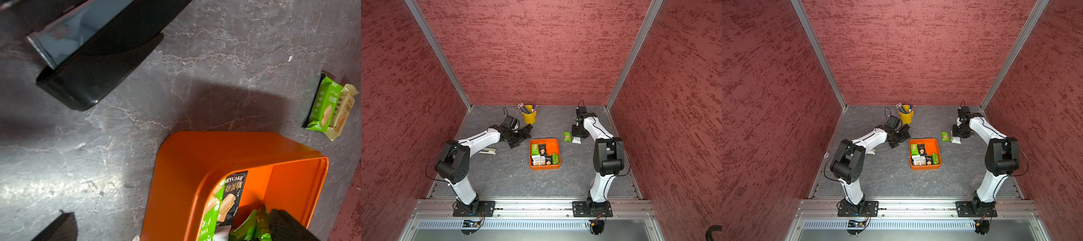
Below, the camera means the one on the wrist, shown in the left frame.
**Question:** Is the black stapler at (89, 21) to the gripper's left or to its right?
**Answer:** left

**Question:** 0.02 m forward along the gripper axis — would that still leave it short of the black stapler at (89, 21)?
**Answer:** yes

